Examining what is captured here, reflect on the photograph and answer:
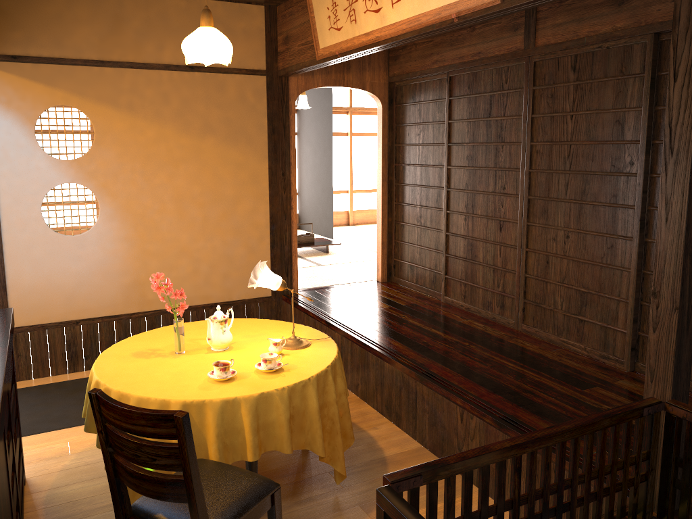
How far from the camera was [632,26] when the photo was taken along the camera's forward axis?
3.48 m

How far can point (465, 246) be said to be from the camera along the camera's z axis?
16.5 ft

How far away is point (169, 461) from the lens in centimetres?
202

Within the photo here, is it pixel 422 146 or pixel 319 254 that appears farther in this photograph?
pixel 319 254

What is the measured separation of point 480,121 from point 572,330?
1754 millimetres

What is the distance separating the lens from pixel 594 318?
3.91 m

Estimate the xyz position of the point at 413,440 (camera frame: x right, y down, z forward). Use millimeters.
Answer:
(425, 1238, 3745)

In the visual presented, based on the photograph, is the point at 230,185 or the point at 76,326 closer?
the point at 76,326

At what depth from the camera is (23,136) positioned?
451 cm

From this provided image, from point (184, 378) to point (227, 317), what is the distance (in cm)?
52

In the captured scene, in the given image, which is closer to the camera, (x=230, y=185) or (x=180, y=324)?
(x=180, y=324)

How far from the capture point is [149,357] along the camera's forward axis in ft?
10.6

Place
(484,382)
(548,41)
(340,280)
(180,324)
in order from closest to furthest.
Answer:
(180,324) < (484,382) < (548,41) < (340,280)

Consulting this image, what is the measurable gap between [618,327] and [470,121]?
6.54 feet

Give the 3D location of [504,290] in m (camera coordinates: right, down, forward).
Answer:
(1.23, 0.38, 4.65)

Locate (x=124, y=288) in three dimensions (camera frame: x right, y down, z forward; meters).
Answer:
(-1.85, 0.38, 4.99)

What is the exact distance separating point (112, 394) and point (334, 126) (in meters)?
12.7

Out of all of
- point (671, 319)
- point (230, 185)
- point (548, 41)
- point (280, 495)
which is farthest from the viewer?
point (230, 185)

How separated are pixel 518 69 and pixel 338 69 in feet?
6.13

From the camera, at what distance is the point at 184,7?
4.91 metres

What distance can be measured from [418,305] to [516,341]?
115cm

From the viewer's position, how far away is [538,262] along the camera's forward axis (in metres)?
4.32

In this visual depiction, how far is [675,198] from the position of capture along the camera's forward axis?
2.10 m
